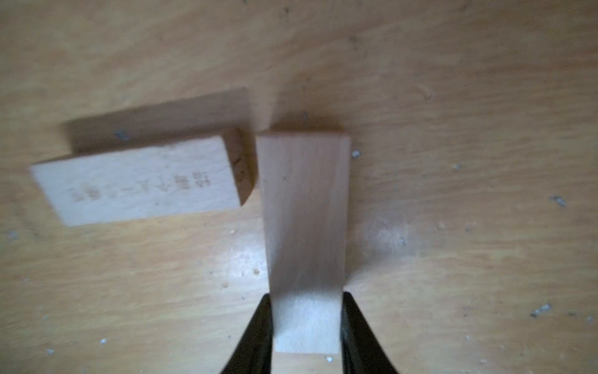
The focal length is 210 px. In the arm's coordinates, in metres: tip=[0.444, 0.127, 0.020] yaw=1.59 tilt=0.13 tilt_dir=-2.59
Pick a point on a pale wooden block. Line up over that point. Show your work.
Pale wooden block: pixel (190, 175)
Spot straight below the gripper: (301, 305)
Offset right in the image ≈ -0.039 m
Offset up in the image ≈ 0.059 m
Image right, in the arm's axes = (cos(yaw), sin(yaw)) = (cos(1.59), sin(1.59)) = (-0.019, 1.000)
Image up, in the arm's axes = (-sin(yaw), cos(yaw)) = (-1.000, -0.019)
Move = offset right × image right + offset up × image up = -0.039 × (-0.019, 1.000) + 0.059 × (-1.000, -0.019) = (-0.058, -0.040) m
New position = tip + move = (0.444, 0.127) + (-0.058, -0.040) = (0.386, 0.087) m
Length of the move = √((-0.058)² + (-0.040)²) = 0.070 m
Lined up already (within 0.02 m)? 0.070 ≥ 0.02, so no
